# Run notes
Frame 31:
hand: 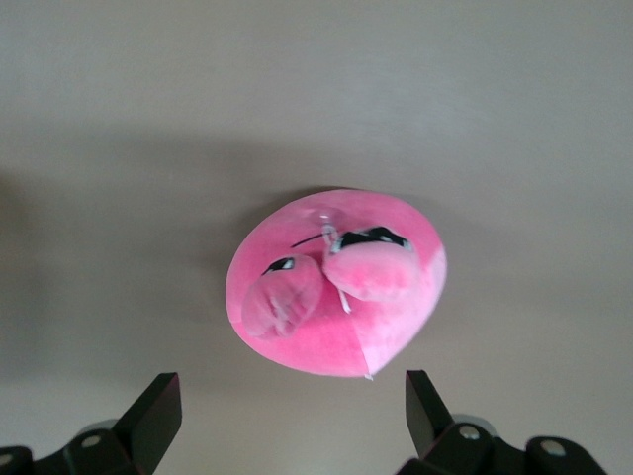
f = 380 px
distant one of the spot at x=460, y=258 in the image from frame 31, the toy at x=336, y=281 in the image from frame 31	The spot at x=460, y=258 in the image from frame 31.
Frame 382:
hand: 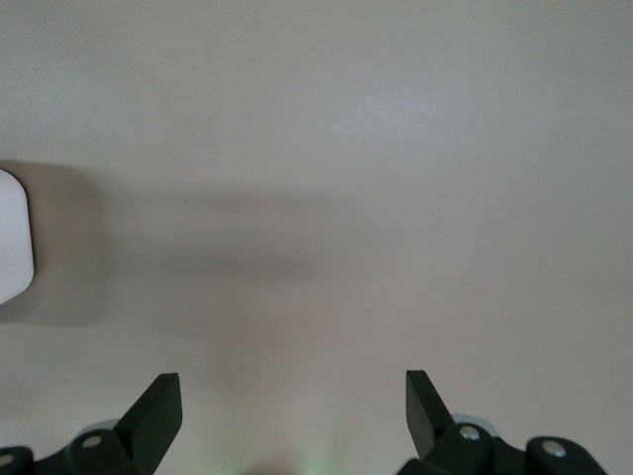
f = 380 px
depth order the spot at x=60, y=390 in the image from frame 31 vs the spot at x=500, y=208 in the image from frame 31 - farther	The spot at x=60, y=390 in the image from frame 31.
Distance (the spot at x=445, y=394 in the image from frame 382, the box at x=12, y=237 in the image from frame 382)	0.679m.
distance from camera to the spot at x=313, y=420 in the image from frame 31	0.445m.
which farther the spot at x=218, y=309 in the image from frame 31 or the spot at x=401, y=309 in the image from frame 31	The spot at x=218, y=309 in the image from frame 31.
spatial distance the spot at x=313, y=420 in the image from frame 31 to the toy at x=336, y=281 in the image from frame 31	0.294m.
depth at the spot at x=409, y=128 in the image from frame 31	0.349m.
